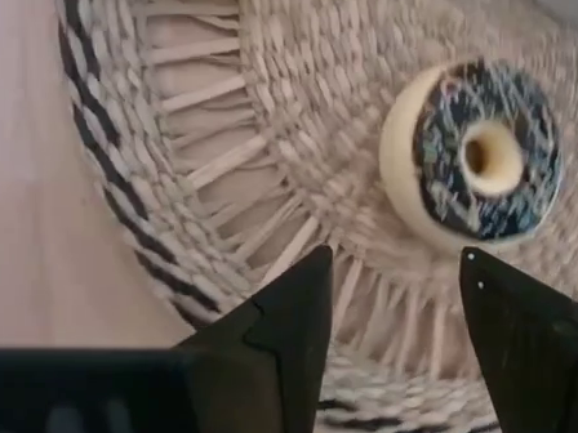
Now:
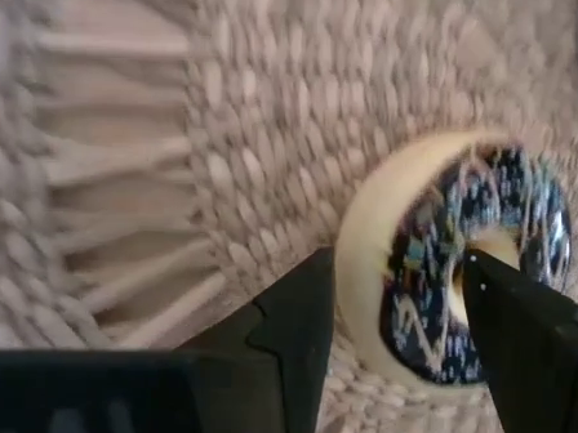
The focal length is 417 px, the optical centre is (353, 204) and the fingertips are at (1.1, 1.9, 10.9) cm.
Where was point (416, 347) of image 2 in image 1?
[454, 215]
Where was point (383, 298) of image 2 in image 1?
[420, 189]
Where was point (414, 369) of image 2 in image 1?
[459, 230]
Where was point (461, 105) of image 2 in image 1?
[436, 50]
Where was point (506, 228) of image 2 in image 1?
[492, 116]
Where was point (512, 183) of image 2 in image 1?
[484, 84]
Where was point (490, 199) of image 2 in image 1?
[471, 100]
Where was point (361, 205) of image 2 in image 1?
[386, 139]
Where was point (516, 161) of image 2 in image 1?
[481, 68]
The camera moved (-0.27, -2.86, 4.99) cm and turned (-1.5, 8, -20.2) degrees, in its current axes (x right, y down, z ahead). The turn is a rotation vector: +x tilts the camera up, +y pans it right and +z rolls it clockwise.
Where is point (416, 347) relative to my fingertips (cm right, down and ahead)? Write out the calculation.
Same point in image 1: (454, 215)
Lens distortion: small
With the camera's turn undone = (454, 215) rotated by (1.5, -8, 20.2) degrees = (387, 228)
Shift in y = 228 − 347 = -119 px
Pixels from centre = 228 − 204 = 24 px
Depth = (focal length × move down − pixels from centre × move ahead) / shift = (417 × (-2.86) − 24 × 4.99) / (-119) = (-1192.62 − 119.76) / (-119) = -1312.38 / (-119) = 11.0 cm
Right of the camera = (x − centre x) × depth / focal length = (416 − 353) × 11.0 / 417 = 1.7 cm
Down from the camera = (y − centre y) × depth / focal length = (347 − 204) × 11.0 / 417 = 3.8 cm
Offset = (right, down, depth) − fingertips = (1.7, 3.8, 11.0) − (1.1, 1.9, 10.9) = (0.6, 1.9, 0.1) cm
If I closed now, would that point be between the fingertips? no
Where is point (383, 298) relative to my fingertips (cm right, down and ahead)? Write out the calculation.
Same point in image 1: (420, 189)
Lens distortion: small
With the camera's turn undone = (420, 189) rotated by (1.5, -8, 20.2) degrees = (365, 192)
Shift in y = 192 − 298 = -106 px
Pixels from centre = 192 − 204 = -12 px
Depth = (focal length × move down − pixels from centre × move ahead) / shift = (417 × (-2.86) − (-12) × 4.99) / (-106) = (-1192.62 − (-59.88)) / (-106) = -1132.74 / (-106) = 10.7 cm
Right of the camera = (x − centre x) × depth / focal length = (383 − 353) × 10.7 / 417 = 0.8 cm
Down from the camera = (y − centre y) × depth / focal length = (298 − 204) × 10.7 / 417 = 2.4 cm
Offset = (right, down, depth) − fingertips = (0.8, 2.4, 10.7) − (1.1, 1.9, 10.9) = (-0.3, 0.5, -0.2) cm
If I closed now, would that point be between the fingertips? yes
